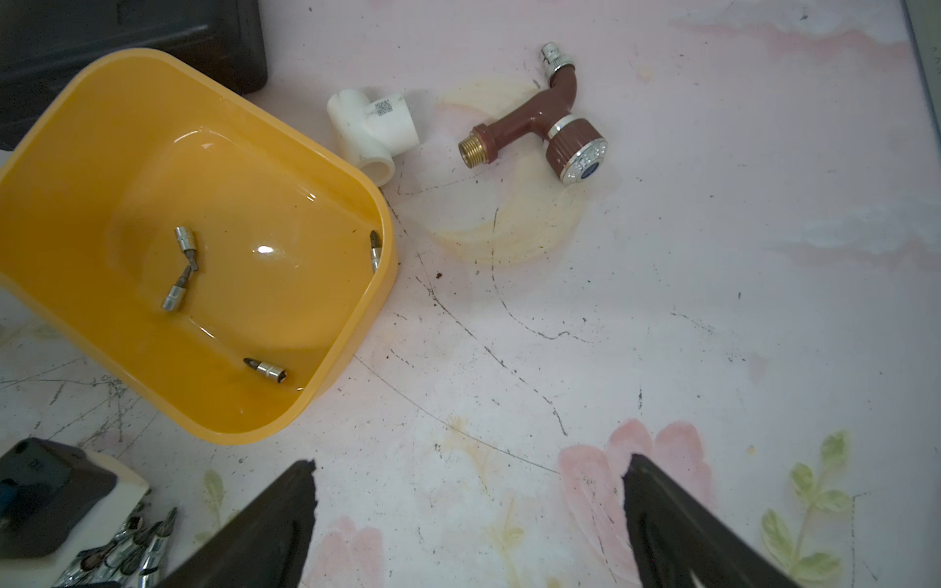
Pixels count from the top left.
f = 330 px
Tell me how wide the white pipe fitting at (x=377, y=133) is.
5.6 centimeters.
